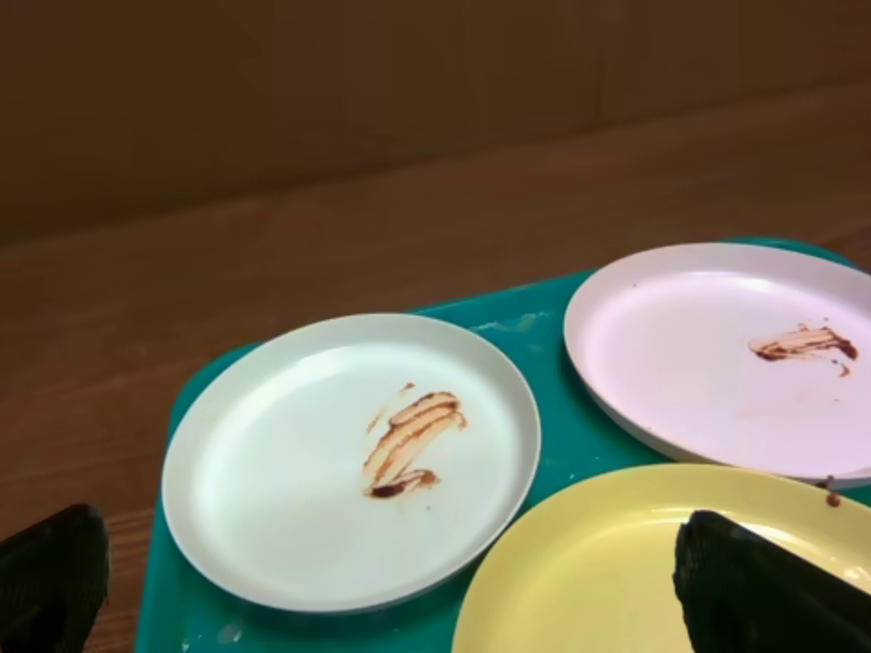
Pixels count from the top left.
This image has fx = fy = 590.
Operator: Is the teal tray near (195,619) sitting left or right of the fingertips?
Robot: left
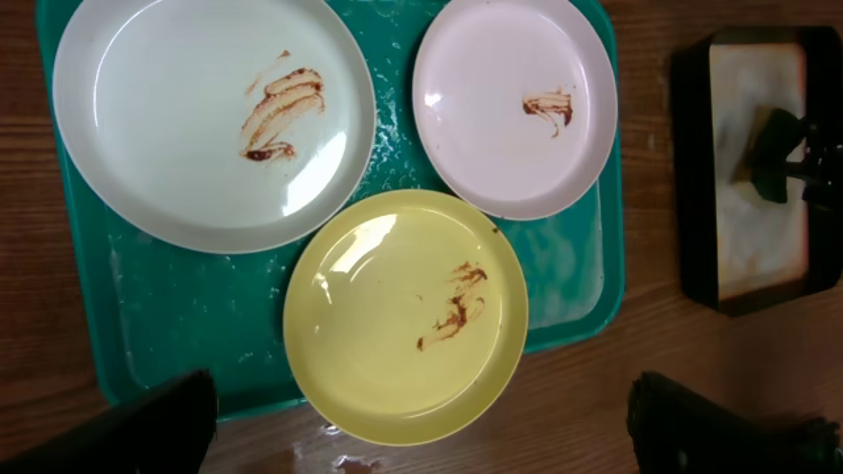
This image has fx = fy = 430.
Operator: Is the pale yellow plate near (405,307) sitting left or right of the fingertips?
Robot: left
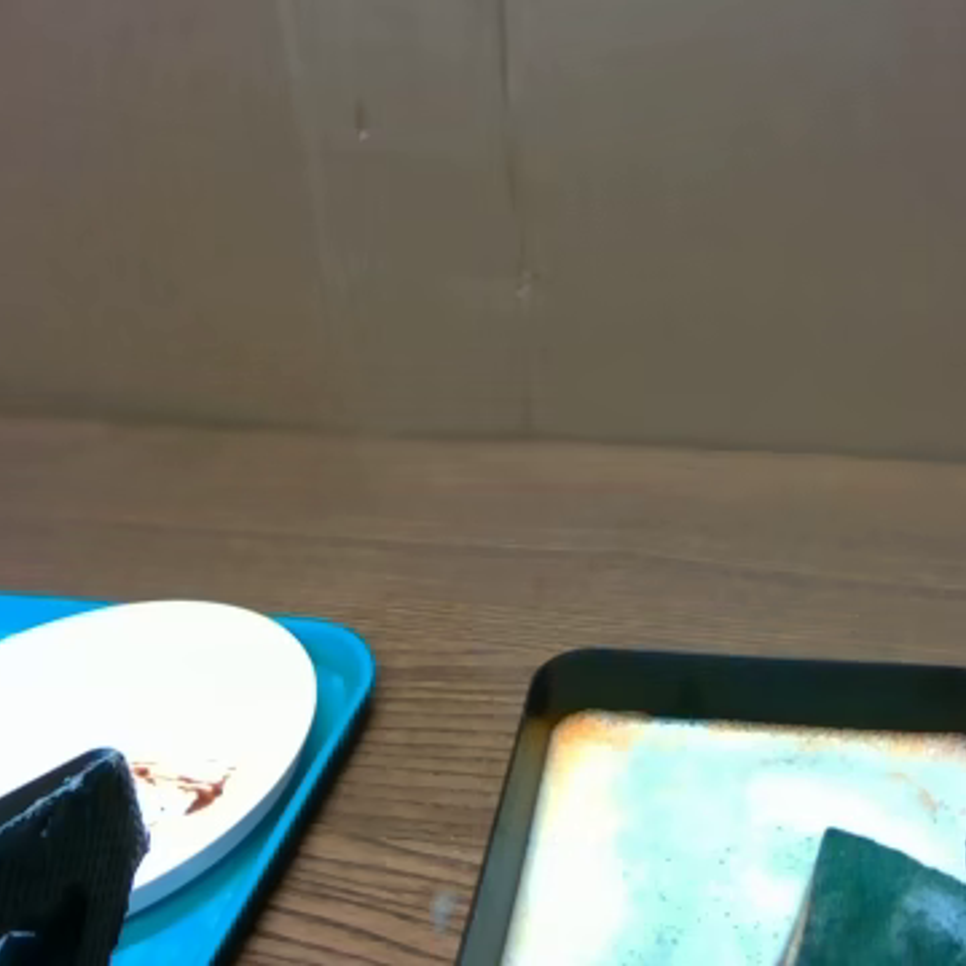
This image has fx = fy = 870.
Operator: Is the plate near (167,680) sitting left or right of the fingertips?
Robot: left
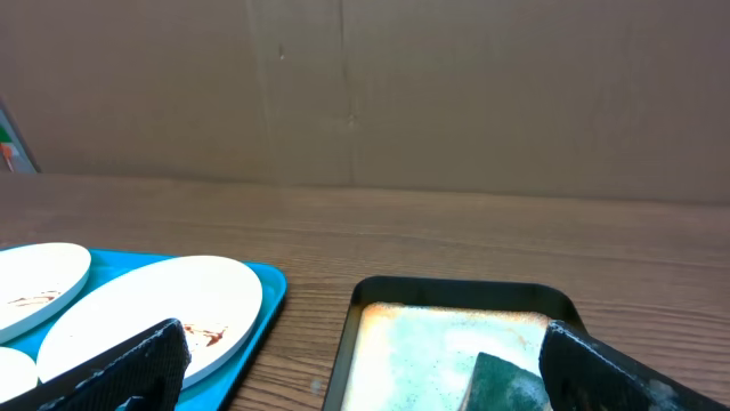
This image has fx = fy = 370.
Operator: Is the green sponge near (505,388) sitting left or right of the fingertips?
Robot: right
